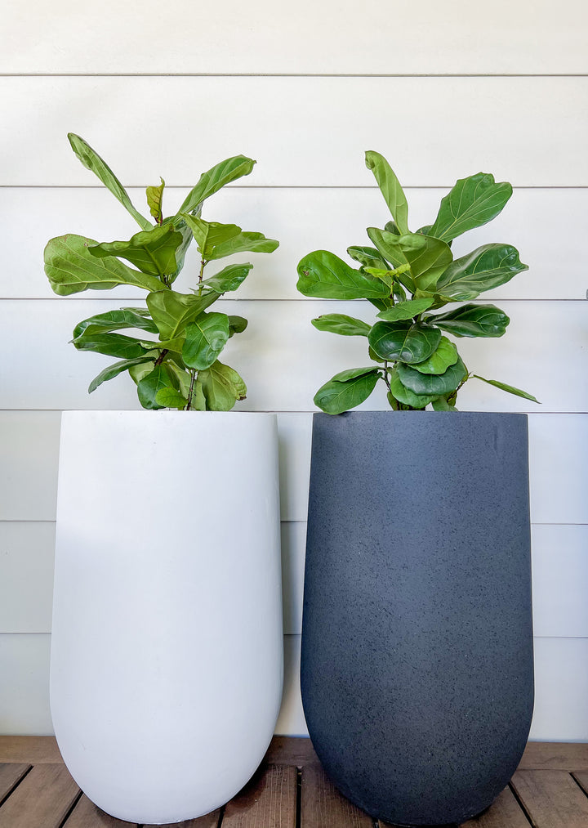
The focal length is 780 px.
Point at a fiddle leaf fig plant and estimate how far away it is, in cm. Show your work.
Position in the image: (169, 312)
Opposite edges: (82, 138), (184, 409)
Size in the image = sqrt((184 - 82)^2 + (409 - 138)^2) = 290 px
Real size ≈ 52.2 cm
Distance = focal length * real size / size in the image = 780 * 52.2 / 290 = 140.4 cm
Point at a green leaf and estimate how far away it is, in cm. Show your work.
Position in the image: (87, 268)
Opposite edges: (45, 257), (162, 287)
Size in the image = sqrt((162 - 45)^2 + (287 - 257)^2) = 121 px
Real size ≈ 21.5 cm
Distance = focal length * real size / size in the image = 780 * 21.5 / 121 = 138.6 cm
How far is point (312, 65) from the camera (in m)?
1.658
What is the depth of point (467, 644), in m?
1.323
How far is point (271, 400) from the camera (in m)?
1.693
